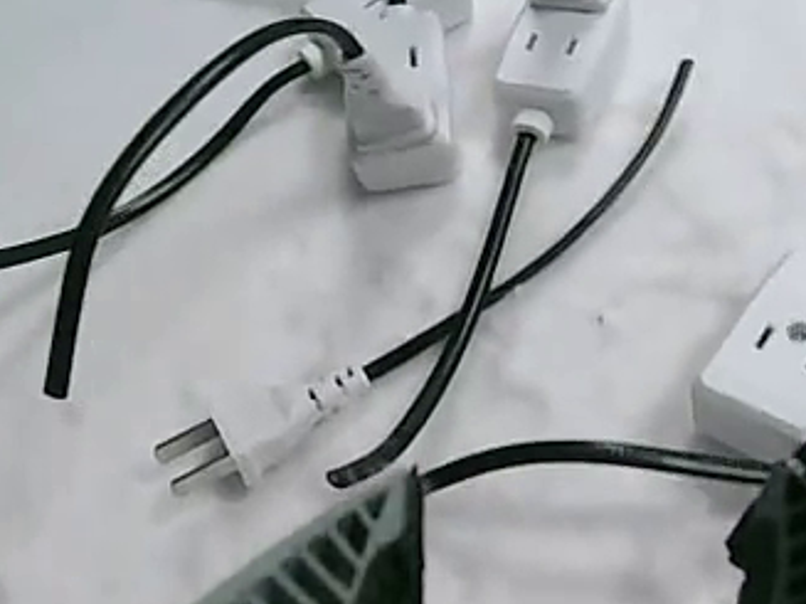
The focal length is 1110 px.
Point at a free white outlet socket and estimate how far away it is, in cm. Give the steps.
Pixel: (565, 55)
Opposite edges: (511, 37), (619, 73)
Size in the image = √((619 − 511)² + (73 − 37)²) = 114 px
True size ≈ 3.4 cm
Depth = focal length × true size / size in the image = 1110 × 3.4 / 114 = 33.1 cm
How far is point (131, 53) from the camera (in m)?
0.397
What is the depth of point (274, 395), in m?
0.287
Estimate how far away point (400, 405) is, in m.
0.282
